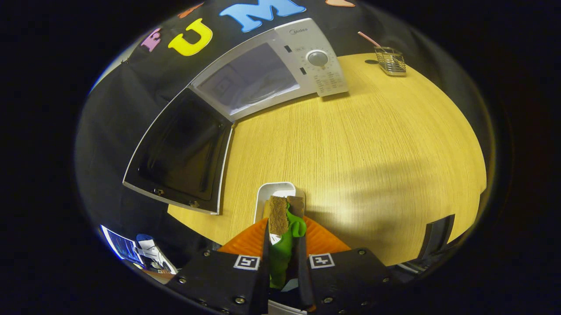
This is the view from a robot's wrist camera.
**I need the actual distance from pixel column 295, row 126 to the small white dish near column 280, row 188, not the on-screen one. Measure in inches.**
Around 7.0 inches.

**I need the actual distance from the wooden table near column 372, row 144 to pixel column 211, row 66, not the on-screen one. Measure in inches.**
Around 16.4 inches.

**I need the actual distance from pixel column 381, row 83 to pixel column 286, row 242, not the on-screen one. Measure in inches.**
Around 17.7 inches.

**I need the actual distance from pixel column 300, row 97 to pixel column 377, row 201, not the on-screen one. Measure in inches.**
Around 14.3 inches.

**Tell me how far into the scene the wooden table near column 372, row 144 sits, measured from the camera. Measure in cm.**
It's about 22.0 centimetres away.

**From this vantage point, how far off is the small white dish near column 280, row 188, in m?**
Looks like 0.243 metres.

